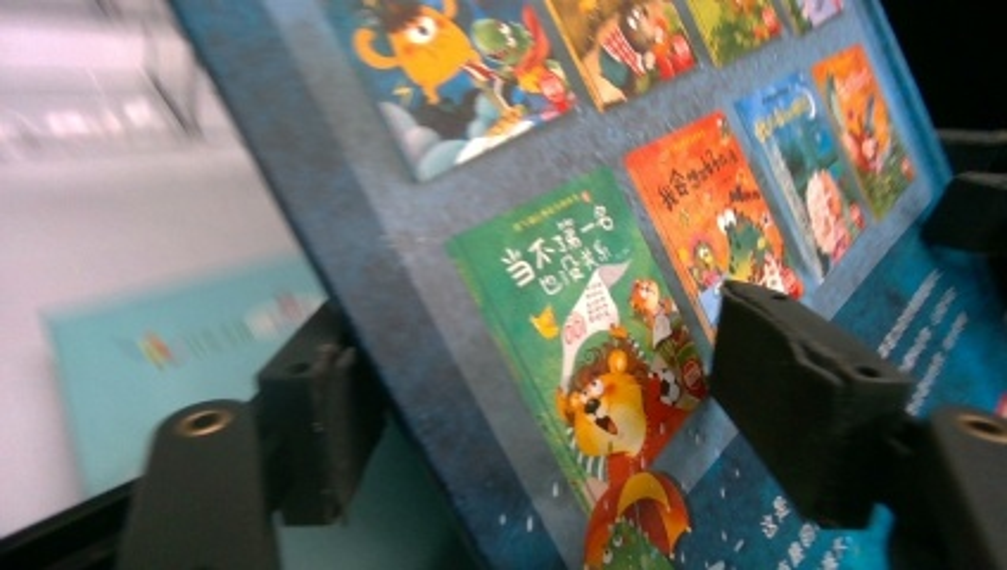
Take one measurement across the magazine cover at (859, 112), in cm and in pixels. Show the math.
Real size ≈ 5.2 cm
Opposite edges: (836, 56), (896, 198)
Size in the image = √((896 - 836)² + (198 - 56)²) = 154 px
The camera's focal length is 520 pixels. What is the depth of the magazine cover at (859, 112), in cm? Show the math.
Distance from the camera = focal length × real size / size in the image = 520 × 5.2 / 154 = 17.6 cm
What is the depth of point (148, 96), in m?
0.251
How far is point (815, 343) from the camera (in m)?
0.071
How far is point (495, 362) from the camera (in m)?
0.081
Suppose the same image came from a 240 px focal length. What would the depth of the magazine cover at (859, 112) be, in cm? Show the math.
Distance from the camera = focal length × real size / size in the image = 240 × 5.2 / 154 = 8.1 cm
